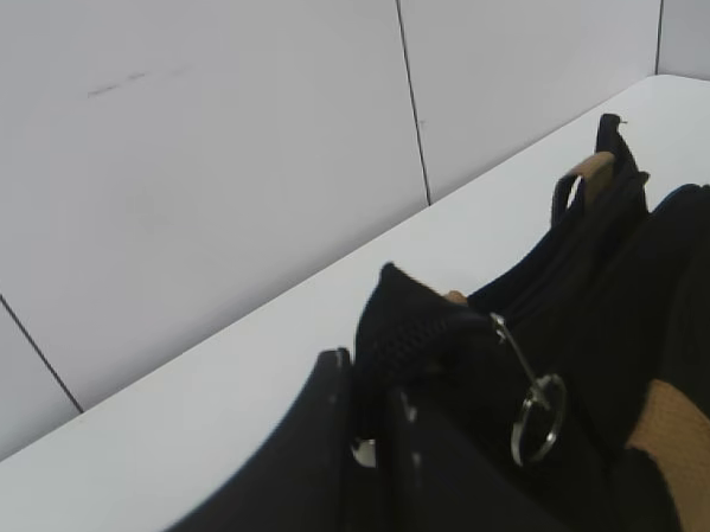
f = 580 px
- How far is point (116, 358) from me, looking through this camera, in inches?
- 18.9 in.
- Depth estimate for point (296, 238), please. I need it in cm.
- 53.6 cm.
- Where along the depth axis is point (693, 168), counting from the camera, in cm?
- 54.6 cm.
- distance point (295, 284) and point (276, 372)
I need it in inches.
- 5.1 in.
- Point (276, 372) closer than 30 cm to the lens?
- No.
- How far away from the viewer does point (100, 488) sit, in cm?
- 38.2 cm.
